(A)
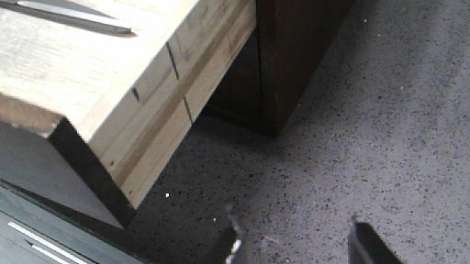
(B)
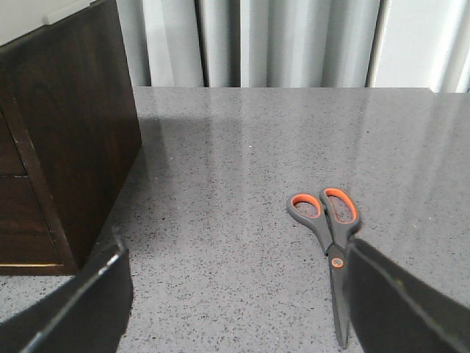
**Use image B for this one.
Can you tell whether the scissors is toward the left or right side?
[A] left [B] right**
B

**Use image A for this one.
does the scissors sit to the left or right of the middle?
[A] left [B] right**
A

